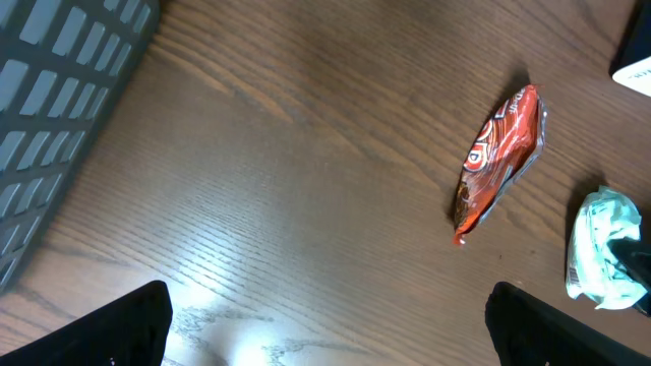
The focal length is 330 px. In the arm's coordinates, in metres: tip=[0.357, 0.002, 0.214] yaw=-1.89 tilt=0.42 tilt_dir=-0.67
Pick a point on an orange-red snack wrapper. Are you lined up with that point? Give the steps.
Orange-red snack wrapper: pixel (507, 146)
Spot straight below the gripper: (291, 203)
Error right in the image ≈ 0.204 m
Error up in the image ≈ 0.056 m
Image right, in the arm's axes = (cos(yaw), sin(yaw)) = (cos(-1.89), sin(-1.89)) = (-0.314, -0.949)
Image up, in the arm's axes = (-sin(yaw), cos(yaw)) = (0.949, -0.314)
Move = error right × image right + error up × image up = 0.204 × (-0.314, -0.949) + 0.056 × (0.949, -0.314) = (-0.011, -0.211) m
Target = tip + move = (0.357, 0.002) + (-0.011, -0.211) = (0.346, -0.209) m
Length of the move = √((-0.011)² + (-0.211)²) = 0.211 m
Lined up (within 0.02 m)? 0.211 ≥ 0.02, so no
